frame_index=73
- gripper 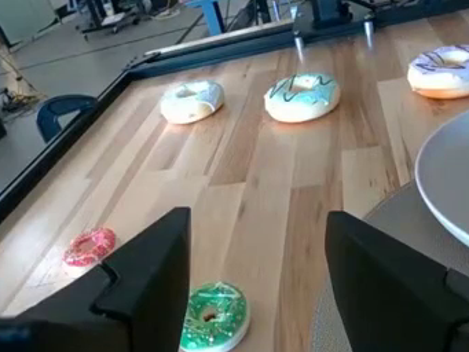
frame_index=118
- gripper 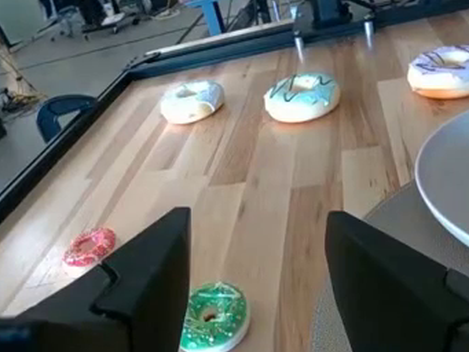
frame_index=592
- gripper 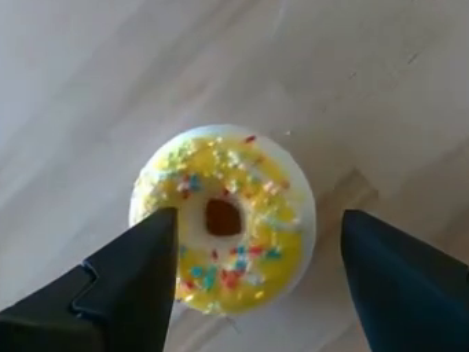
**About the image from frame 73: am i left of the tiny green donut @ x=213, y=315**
no

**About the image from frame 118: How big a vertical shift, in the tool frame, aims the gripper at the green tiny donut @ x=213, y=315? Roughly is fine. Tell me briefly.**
Shift 5 in down to line up.

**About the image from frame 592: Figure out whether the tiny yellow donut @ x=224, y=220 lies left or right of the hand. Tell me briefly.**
Left, as far as I can tell.

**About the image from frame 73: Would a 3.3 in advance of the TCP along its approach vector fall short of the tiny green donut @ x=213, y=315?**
yes

